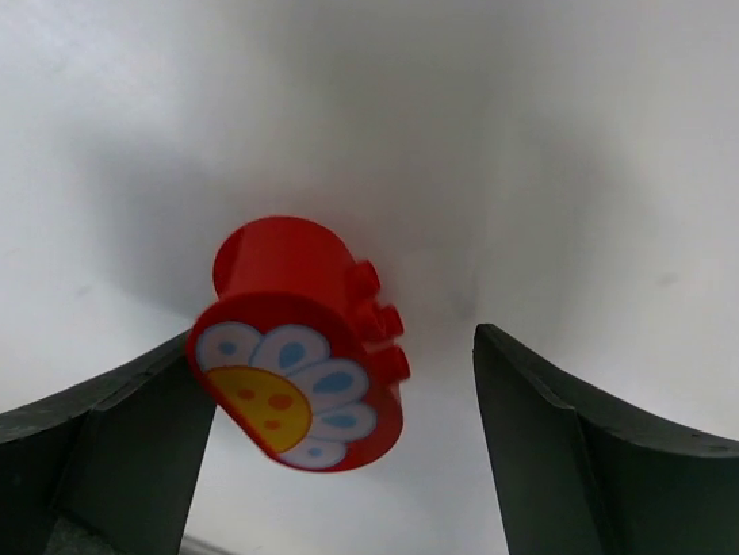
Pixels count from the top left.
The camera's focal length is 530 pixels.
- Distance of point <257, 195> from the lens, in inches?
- Approx. 5.0 inches.
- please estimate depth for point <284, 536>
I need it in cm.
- Approx. 21.5 centimetres.
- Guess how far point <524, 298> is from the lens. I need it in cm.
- Approx. 15.0 centimetres.
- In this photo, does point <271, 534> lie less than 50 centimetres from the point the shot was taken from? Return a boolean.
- True
